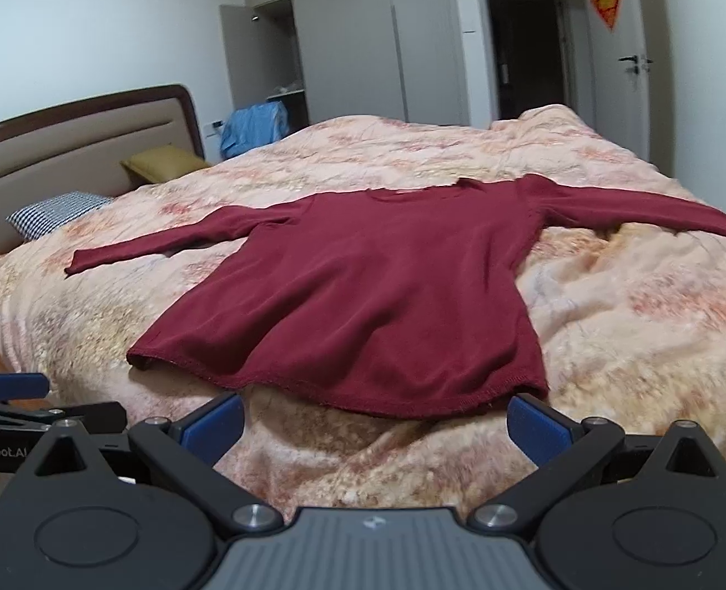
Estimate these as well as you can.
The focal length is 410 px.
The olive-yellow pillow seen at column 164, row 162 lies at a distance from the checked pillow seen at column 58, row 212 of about 0.77 meters.
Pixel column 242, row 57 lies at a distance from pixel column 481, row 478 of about 3.53 meters.
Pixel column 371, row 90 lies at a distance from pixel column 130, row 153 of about 1.85 meters.
